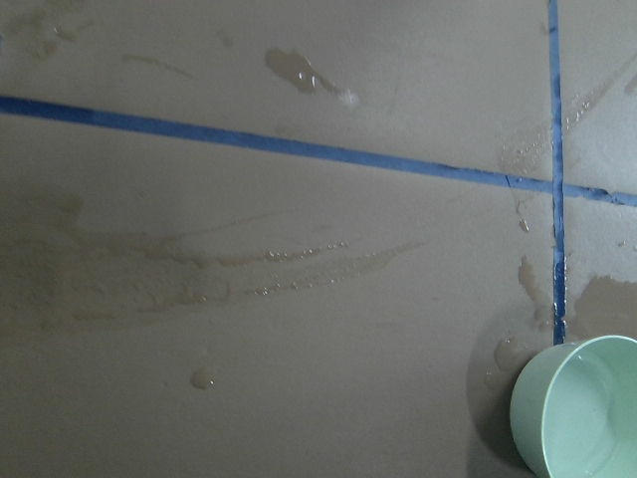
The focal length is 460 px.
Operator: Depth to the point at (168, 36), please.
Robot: roughly 28.9 cm
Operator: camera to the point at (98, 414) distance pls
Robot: roughly 25.5 cm
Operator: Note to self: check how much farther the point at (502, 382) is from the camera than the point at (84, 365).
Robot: roughly 7.6 cm
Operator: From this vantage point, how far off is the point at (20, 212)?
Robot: roughly 25.4 cm
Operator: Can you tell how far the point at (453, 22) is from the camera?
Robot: roughly 35.3 cm
